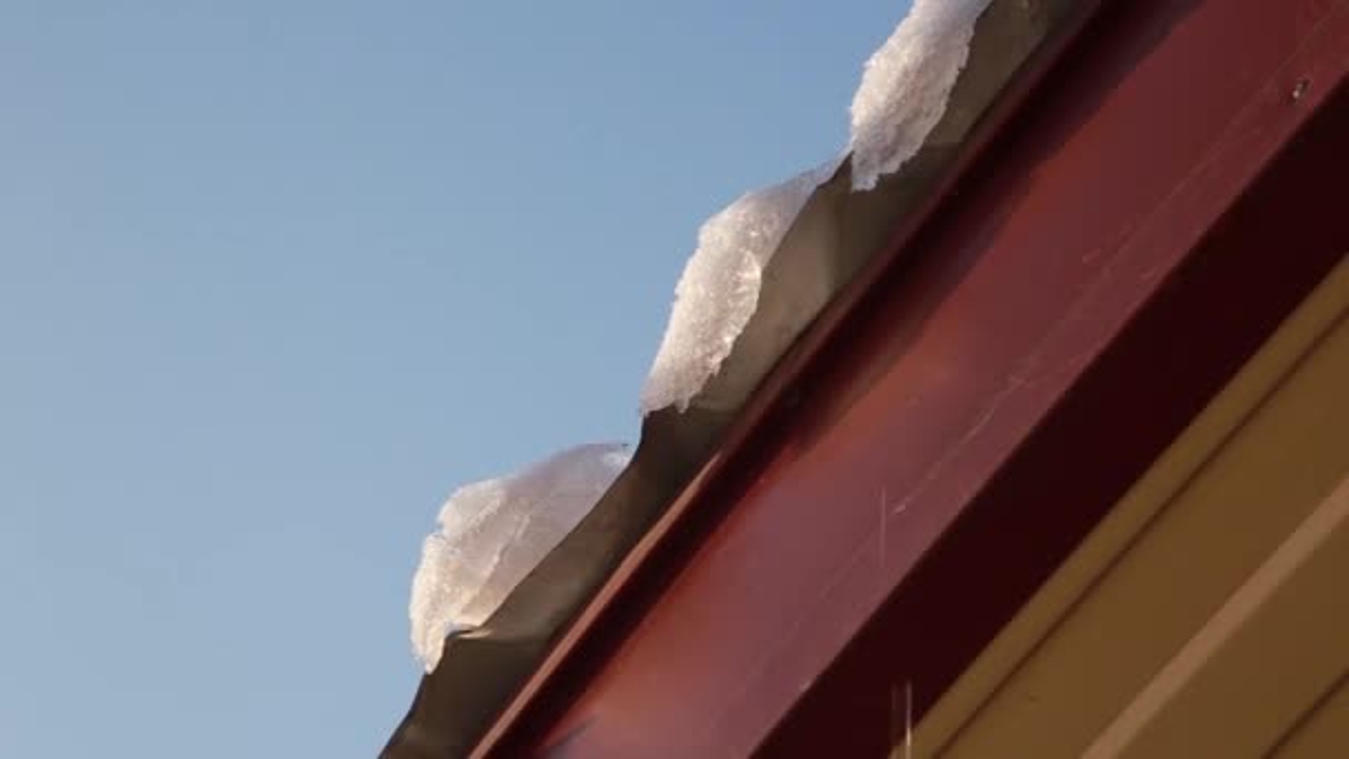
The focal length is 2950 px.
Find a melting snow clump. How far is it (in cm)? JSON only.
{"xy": [722, 287], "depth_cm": 298.5}
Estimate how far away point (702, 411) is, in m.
2.978
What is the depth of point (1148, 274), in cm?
263.2
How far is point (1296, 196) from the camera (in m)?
2.590
